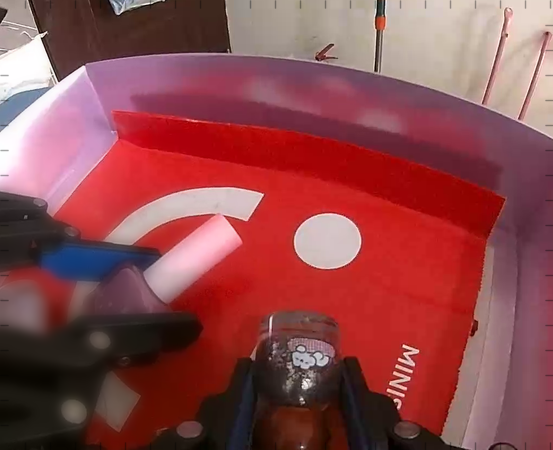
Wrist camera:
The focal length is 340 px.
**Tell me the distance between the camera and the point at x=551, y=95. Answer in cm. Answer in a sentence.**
The camera is separated from the point at x=551, y=95 by 80.5 centimeters.

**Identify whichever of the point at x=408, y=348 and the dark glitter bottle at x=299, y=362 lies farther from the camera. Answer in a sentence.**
When the point at x=408, y=348 and the dark glitter bottle at x=299, y=362 are compared by camera distance, the farther is the point at x=408, y=348.

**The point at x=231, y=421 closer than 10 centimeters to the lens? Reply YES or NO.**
YES

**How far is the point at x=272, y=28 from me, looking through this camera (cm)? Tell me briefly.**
The point at x=272, y=28 sits 120.5 centimeters from the camera.

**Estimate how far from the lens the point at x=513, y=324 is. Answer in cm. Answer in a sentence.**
From the viewpoint of this photo, the point at x=513, y=324 is 11.9 centimeters away.

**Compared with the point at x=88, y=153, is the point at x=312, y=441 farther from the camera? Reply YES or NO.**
NO

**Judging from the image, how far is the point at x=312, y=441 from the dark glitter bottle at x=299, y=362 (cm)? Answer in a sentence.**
The direct distance between the point at x=312, y=441 and the dark glitter bottle at x=299, y=362 works out to 2.5 centimeters.

